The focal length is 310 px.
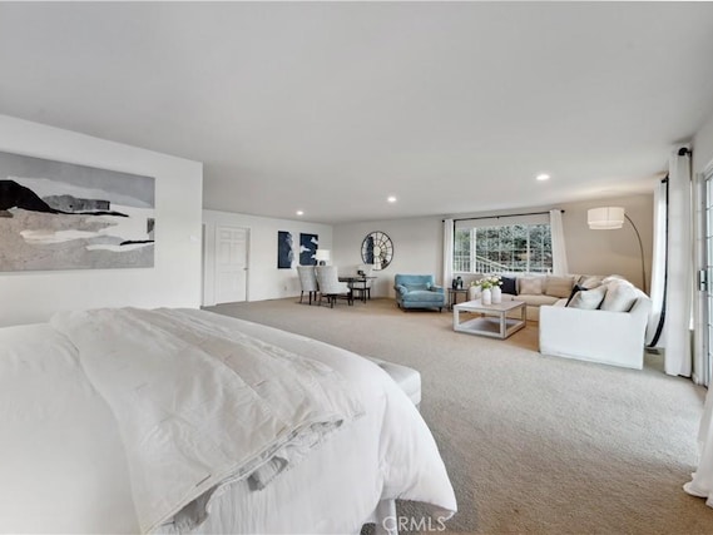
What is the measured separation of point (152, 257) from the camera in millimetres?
3261

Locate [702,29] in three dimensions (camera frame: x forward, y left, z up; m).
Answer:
(1.64, -1.78, 1.22)

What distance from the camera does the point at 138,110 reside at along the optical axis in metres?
2.42

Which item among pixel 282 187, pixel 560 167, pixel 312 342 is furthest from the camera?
pixel 282 187

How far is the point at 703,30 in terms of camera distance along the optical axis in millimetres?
1647

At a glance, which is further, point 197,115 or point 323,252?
point 323,252

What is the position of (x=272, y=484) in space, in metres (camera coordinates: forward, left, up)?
(0.89, 0.24, -0.62)

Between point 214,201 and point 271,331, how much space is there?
16.7 ft

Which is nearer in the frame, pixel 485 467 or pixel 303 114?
pixel 485 467

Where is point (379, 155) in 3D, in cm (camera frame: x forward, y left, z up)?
(350, -25, 125)

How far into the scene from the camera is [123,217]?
306 cm

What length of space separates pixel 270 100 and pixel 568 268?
6.54 m

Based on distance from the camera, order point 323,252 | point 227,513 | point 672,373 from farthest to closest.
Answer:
point 323,252 → point 672,373 → point 227,513

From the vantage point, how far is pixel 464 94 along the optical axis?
2.23 m

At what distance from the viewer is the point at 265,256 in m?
8.24

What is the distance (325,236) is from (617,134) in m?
7.67

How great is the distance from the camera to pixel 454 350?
12.9ft

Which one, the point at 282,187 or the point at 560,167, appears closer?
the point at 560,167

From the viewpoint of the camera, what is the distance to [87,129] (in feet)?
9.06

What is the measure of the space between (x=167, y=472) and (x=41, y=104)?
10.0ft

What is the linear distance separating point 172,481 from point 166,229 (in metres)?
3.30

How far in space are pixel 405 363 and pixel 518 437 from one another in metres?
1.51

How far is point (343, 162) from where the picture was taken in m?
3.72
